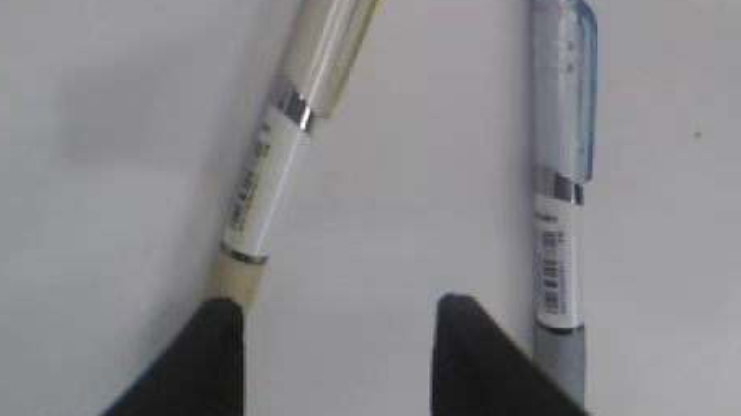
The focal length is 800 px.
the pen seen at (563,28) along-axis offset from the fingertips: 8cm
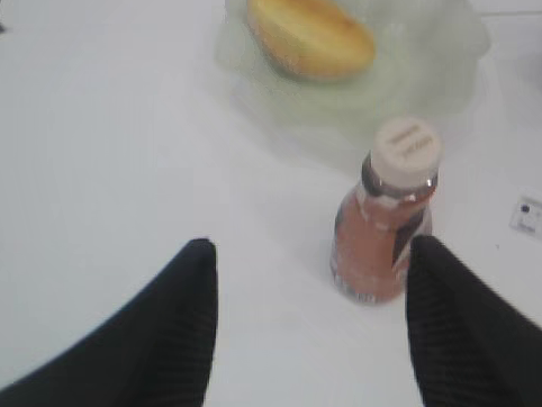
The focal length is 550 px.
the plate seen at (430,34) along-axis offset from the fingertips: 38cm
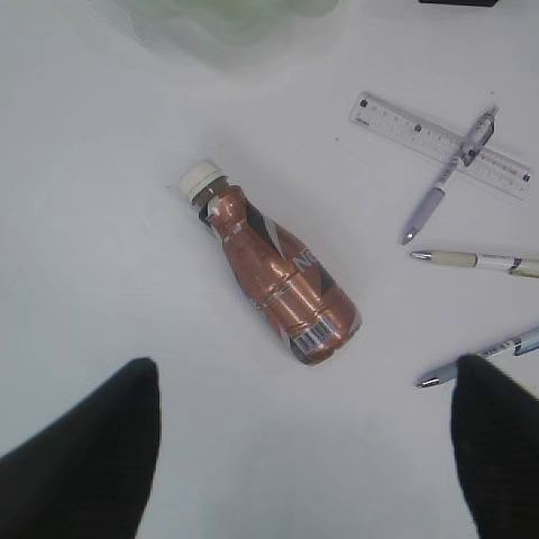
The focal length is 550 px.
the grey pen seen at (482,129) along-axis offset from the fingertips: 38cm
